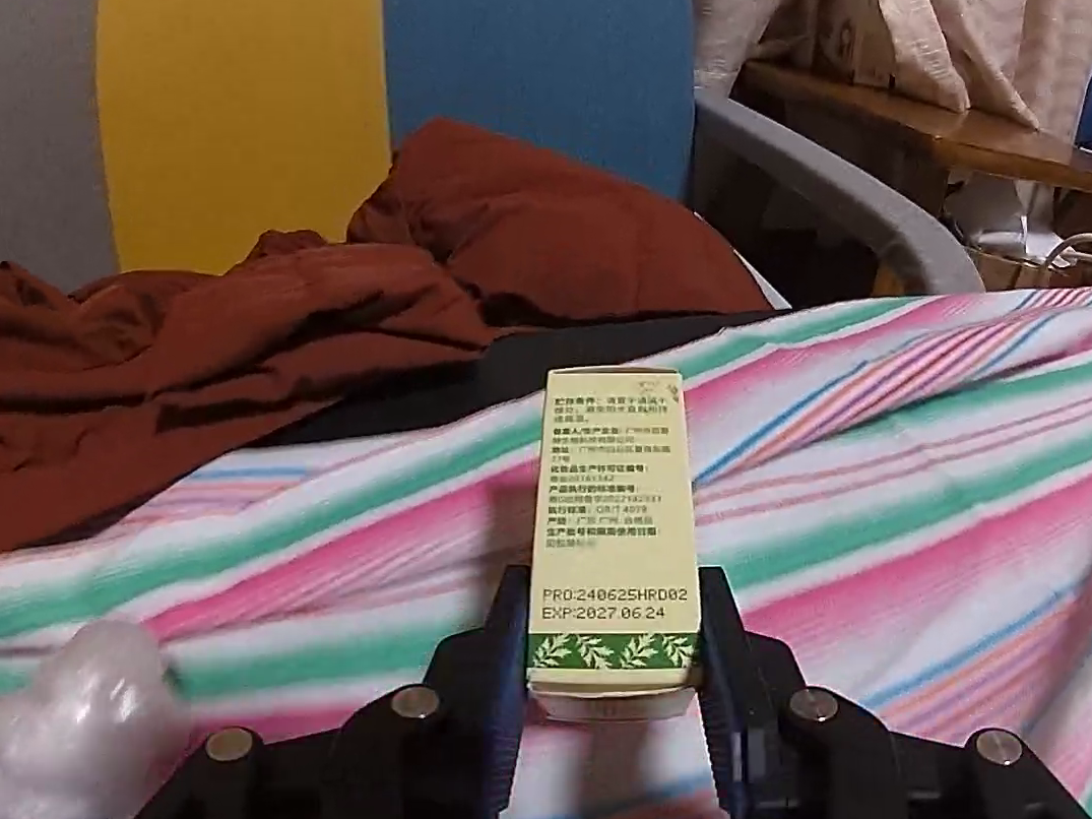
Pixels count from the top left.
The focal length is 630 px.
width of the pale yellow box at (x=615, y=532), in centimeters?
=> 3.0
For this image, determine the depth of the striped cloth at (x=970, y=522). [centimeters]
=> 18.1
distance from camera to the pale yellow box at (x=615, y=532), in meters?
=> 0.115
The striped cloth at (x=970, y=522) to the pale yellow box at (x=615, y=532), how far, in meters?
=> 0.137
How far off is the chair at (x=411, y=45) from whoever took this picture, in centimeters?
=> 57.7
